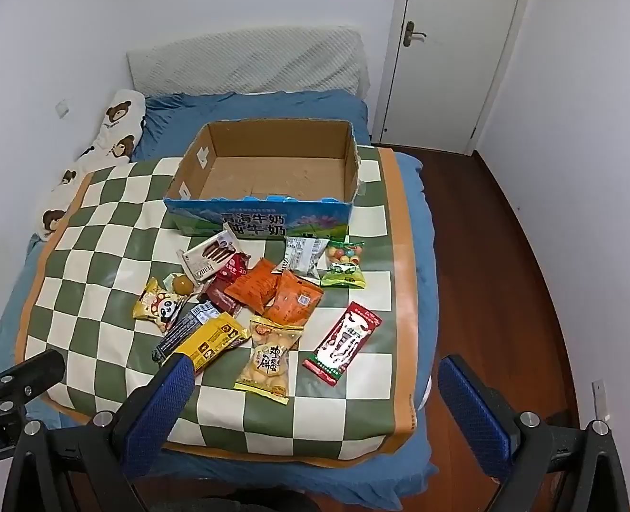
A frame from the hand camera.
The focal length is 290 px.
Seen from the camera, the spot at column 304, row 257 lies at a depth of 56.7 centimetres.
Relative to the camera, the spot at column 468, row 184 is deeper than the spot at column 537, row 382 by 69.6 centimetres.
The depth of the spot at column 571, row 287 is 106.6 centimetres.
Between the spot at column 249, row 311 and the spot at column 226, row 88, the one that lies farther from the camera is the spot at column 226, row 88.
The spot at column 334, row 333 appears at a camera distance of 50.8 centimetres.
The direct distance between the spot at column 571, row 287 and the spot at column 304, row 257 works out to 141.9 centimetres.
